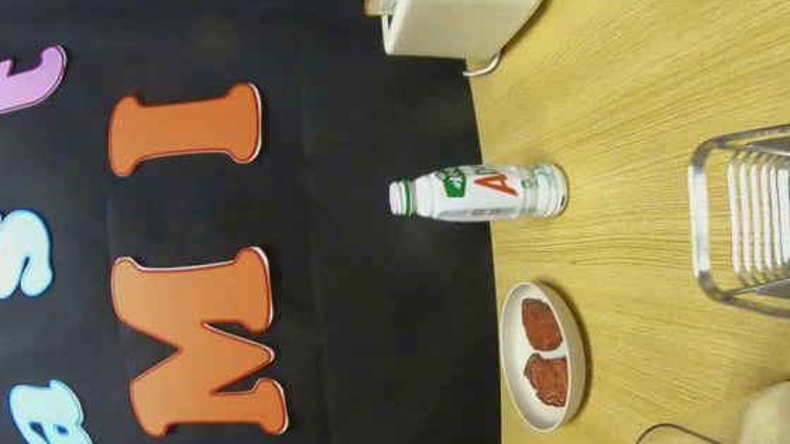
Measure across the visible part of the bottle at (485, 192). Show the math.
Real size ≈ 17.5 cm
Edge pixels: (388, 194), (566, 191)
Size in the image = sqrt((566 - 388)^2 + (194 - 191)^2) = 178 px
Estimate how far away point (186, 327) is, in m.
0.75
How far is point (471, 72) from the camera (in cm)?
61.1
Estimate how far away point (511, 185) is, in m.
0.41
